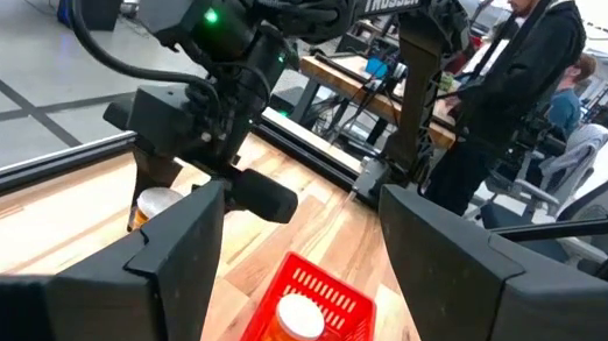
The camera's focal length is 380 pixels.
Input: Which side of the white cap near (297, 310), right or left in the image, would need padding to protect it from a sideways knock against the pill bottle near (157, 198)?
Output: left
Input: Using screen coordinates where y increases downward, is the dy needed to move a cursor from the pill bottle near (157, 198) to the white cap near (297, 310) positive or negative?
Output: positive
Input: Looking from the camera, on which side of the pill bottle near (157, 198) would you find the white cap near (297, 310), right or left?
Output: right
